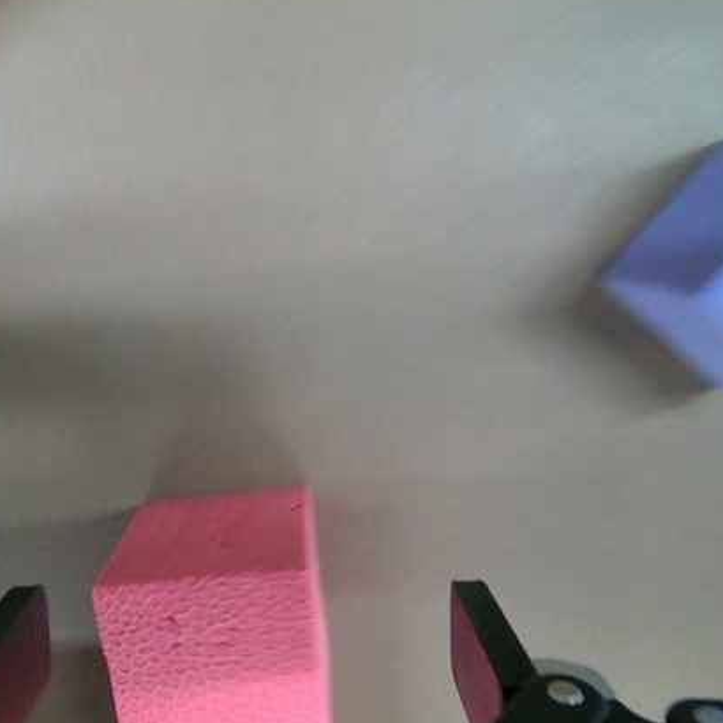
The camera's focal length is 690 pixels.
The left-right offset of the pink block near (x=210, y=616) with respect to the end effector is 0.012 meters left.
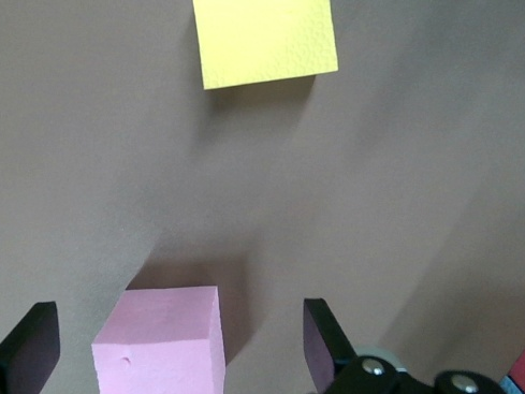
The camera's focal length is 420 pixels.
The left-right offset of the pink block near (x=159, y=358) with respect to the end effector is 0.014 meters left.
